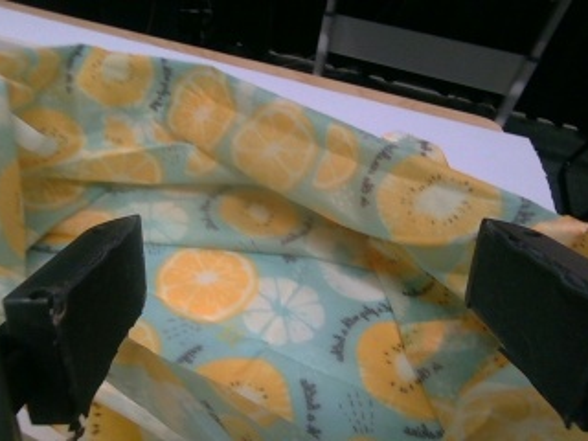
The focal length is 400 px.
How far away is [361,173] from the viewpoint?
18.9cm

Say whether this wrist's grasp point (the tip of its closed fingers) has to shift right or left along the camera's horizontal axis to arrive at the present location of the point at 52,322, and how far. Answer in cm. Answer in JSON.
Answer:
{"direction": "left", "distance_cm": 3.7}

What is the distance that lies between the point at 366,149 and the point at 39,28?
1.479 ft

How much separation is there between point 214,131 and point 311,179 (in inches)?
2.70

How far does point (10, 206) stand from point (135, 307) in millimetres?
117

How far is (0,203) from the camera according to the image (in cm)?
15.7

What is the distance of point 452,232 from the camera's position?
0.546 feet

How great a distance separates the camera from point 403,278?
0.745ft

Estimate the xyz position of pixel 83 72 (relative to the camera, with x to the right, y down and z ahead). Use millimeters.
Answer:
(-126, -88, 229)

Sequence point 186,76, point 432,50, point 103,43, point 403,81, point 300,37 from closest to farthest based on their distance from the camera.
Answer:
point 186,76, point 103,43, point 432,50, point 403,81, point 300,37

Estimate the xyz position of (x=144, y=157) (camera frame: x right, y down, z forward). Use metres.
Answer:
(-0.089, -0.038, 0.231)

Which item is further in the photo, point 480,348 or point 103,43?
point 103,43

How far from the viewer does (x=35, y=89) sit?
21.8 cm

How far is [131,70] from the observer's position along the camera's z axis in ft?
0.764

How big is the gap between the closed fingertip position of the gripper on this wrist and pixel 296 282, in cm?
10.7

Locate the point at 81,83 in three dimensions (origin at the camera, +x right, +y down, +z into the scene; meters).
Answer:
(-0.127, -0.082, 0.230)

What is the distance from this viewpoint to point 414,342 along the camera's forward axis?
19.9 centimetres

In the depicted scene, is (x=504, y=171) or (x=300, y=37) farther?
(x=300, y=37)

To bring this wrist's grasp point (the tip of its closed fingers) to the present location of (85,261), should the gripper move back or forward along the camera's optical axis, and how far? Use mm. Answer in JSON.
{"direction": "back", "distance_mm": 43}

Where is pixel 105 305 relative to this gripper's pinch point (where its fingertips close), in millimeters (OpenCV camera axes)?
(-36, 10, -40)

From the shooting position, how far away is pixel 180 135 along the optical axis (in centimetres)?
24.0

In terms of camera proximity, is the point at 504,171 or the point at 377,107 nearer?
the point at 504,171

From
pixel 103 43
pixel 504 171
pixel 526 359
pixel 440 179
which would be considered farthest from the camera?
pixel 103 43

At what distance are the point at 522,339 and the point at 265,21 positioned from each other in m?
2.277

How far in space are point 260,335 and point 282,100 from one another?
0.391ft

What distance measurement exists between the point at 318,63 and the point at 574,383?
71.25 inches

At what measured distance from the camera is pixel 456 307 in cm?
21.4
